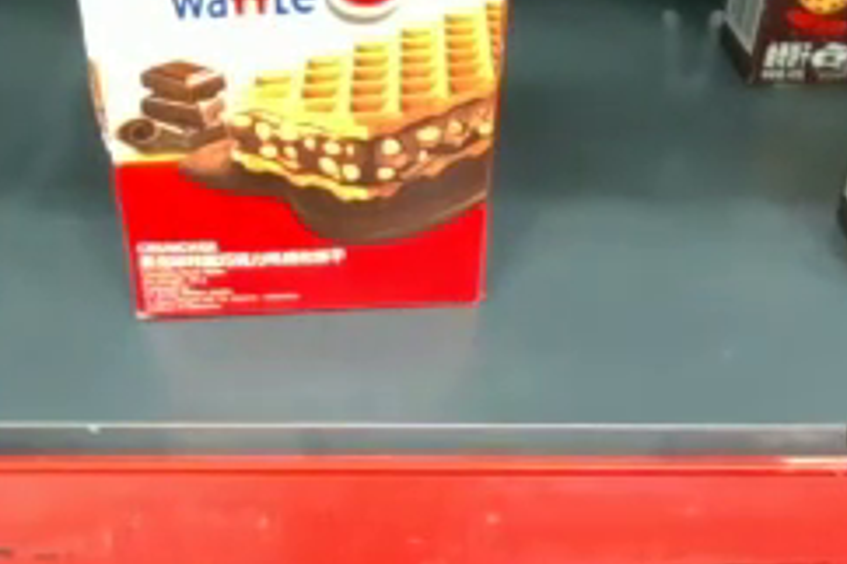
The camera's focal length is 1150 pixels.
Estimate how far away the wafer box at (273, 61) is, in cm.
29.3
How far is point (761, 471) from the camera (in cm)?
30.0
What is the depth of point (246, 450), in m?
0.304
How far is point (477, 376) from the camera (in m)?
0.312
